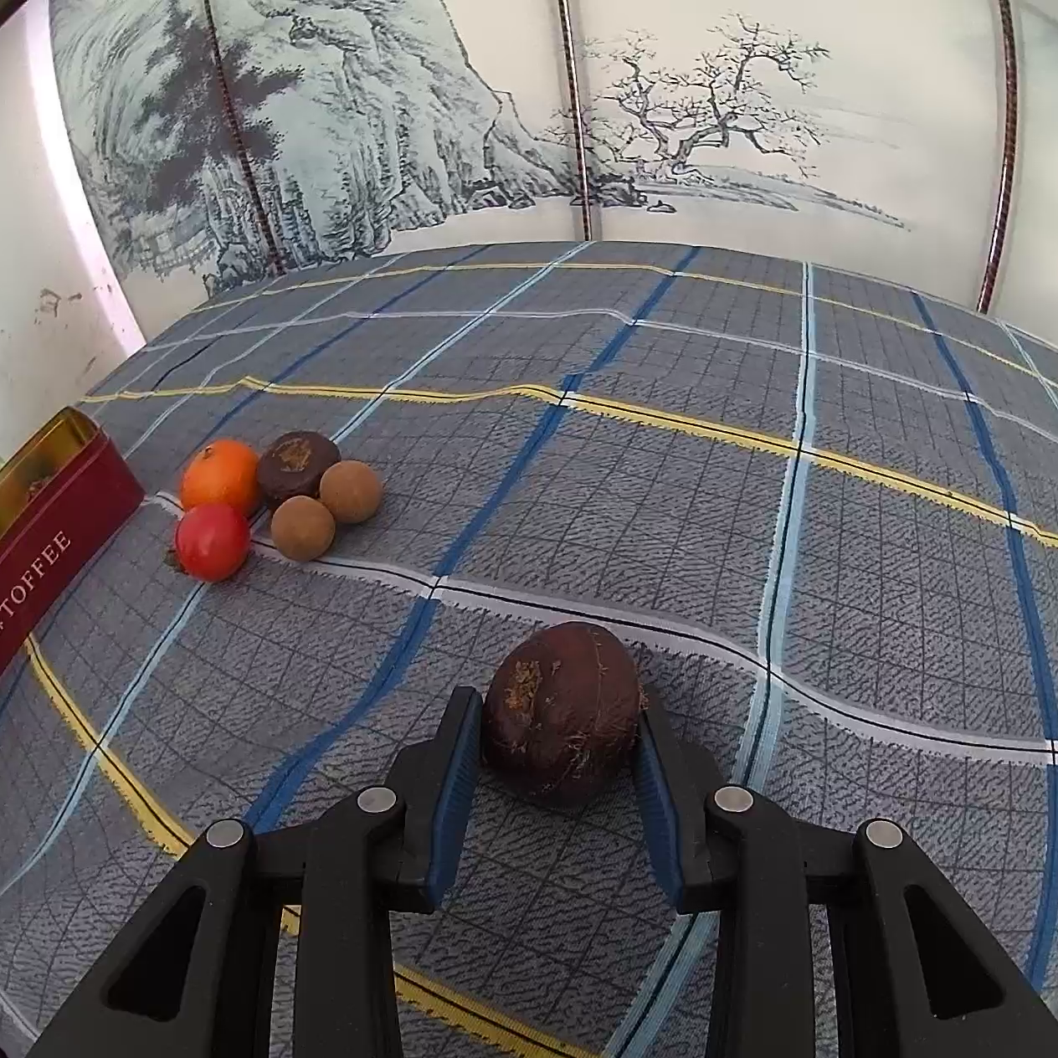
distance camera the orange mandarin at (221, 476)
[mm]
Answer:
178 mm from the camera.
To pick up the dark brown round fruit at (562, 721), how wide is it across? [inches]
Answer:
It measures about 1.3 in.
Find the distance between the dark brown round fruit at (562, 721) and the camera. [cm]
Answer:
10.1 cm from the camera.
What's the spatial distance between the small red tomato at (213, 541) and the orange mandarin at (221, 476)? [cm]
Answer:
Just about 3.3 cm.
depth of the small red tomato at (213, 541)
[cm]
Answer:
It's 16.3 cm away.
